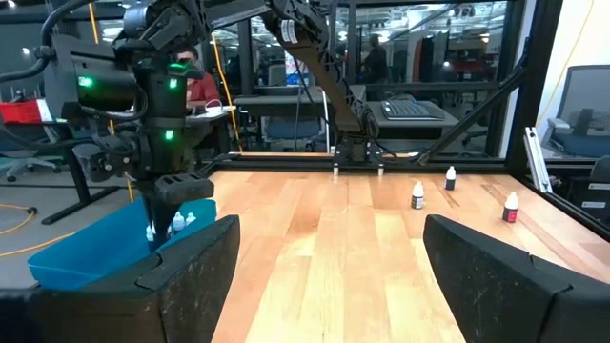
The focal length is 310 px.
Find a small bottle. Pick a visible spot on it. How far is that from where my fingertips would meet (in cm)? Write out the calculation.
Where the fingertips would meet: at (336, 228), depth ≈ 11.0 cm
Small bottle: at (511, 206), depth ≈ 49.8 cm
Ahead = object depth − fingertip depth = 49.8 − 11.0 = 38.8 cm
Right of the fingertips ≈ 32.2 cm
Down from the fingertips ≈ 3.3 cm
Distance = √(ahead² + right² + down²) = √(38.8² + 32.2² + 3.3²) = 50.5 cm
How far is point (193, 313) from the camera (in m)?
0.07
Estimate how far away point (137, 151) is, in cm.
33.8
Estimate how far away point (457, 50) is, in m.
2.73
